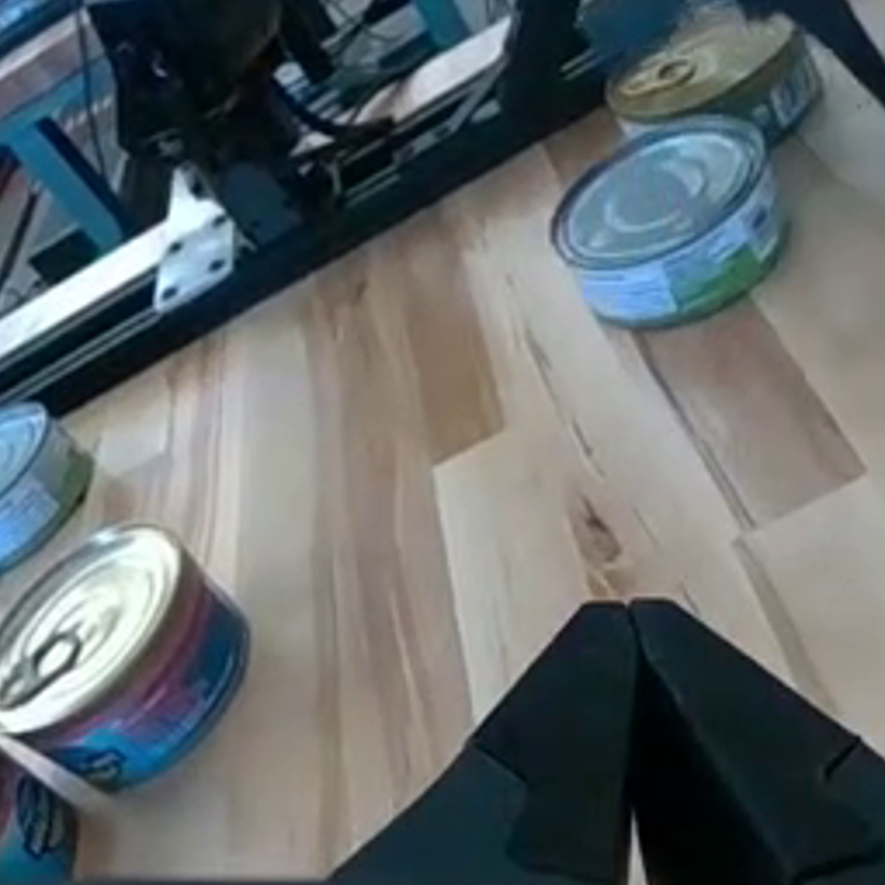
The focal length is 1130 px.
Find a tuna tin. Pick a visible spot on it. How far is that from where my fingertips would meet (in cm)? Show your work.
Where the fingertips would meet: at (639, 658), depth ≈ 11.0 cm
Tuna tin: at (730, 67), depth ≈ 45.7 cm
Ahead = object depth - fingertip depth = 45.7 - 11.0 = 34.7 cm
Right of the fingertips ≈ 6.9 cm
Down from the fingertips ≈ -17.9 cm
Straight-line distance = √(ahead² + right² + down²) = √(34.7² + 6.9² + (-17.9)²) = 39.6 cm
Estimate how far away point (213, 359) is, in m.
0.57
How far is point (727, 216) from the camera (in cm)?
38.8
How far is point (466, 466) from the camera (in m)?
0.41
